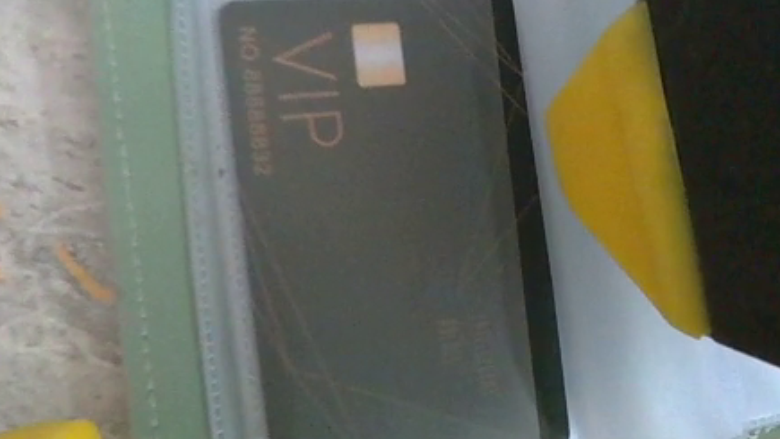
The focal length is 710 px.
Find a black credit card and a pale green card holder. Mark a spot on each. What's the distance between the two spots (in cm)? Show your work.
Black credit card: pixel (390, 251), depth ≈ 12.2 cm
Pale green card holder: pixel (147, 305), depth ≈ 11.6 cm
Offset across the image ≈ 4.1 cm
Depth offset = 12.2 - 11.6 = 0.6 cm
Distance = √(offset across the image² + depth offset²) = √(4.1² + 0.6²) = 4.1 cm
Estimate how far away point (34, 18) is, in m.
0.12
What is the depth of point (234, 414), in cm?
11.6
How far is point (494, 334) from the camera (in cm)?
12.7
